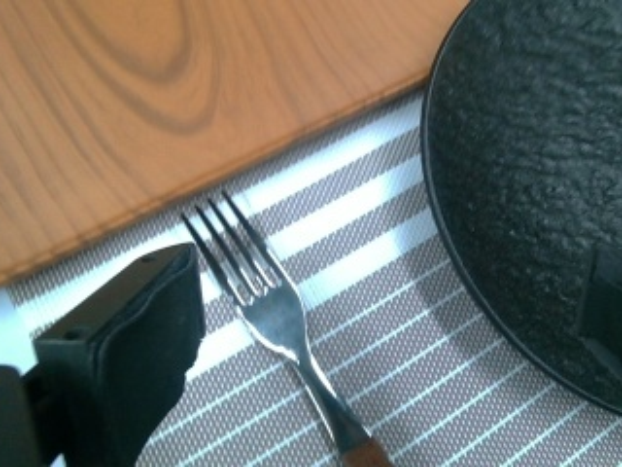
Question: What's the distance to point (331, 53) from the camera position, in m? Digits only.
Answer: 0.191

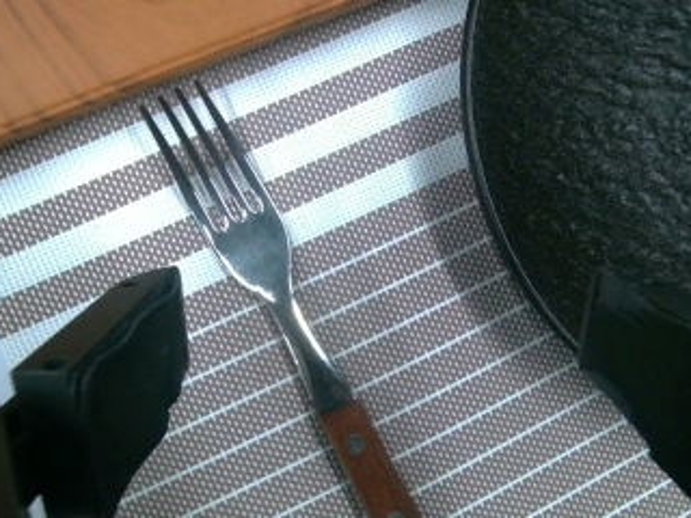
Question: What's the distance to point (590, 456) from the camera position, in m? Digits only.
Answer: 0.161

